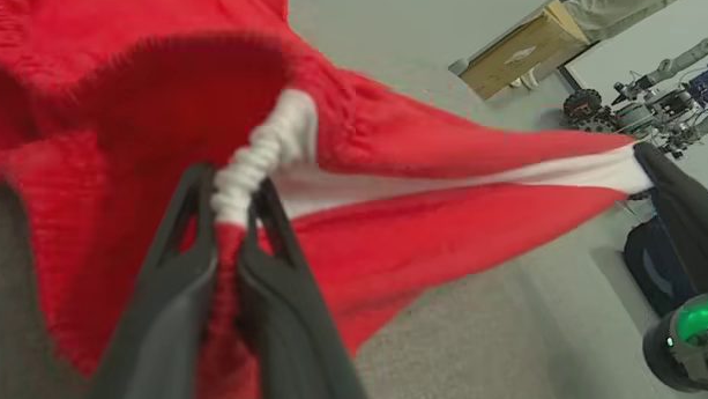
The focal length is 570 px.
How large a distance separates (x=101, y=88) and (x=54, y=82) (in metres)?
0.01

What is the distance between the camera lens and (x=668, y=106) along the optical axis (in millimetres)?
2820

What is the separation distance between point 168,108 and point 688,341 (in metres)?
0.28

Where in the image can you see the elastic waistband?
[266,149]

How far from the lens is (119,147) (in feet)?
0.42

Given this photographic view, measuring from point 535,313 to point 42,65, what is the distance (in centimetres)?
31.5

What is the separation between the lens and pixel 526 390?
0.982ft

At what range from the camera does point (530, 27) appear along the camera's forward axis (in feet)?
4.08

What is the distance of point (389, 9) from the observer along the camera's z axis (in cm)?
93.4

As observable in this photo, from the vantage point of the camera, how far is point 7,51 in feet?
0.38

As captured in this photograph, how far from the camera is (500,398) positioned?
0.27 metres

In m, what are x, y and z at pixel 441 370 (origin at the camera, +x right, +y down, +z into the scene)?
(0.033, 0.067, 0.245)

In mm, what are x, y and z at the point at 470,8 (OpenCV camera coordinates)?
(196, -328, 1024)

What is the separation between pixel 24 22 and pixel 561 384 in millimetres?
320

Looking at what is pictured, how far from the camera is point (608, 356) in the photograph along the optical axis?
0.43 meters
